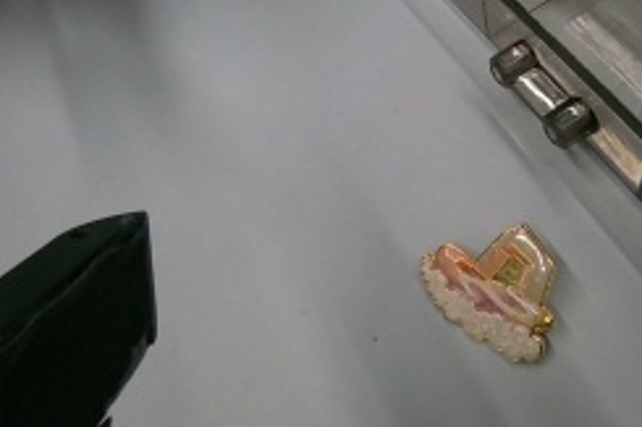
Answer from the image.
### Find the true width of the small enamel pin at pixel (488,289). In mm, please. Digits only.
28

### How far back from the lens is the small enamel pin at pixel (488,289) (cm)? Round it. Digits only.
15

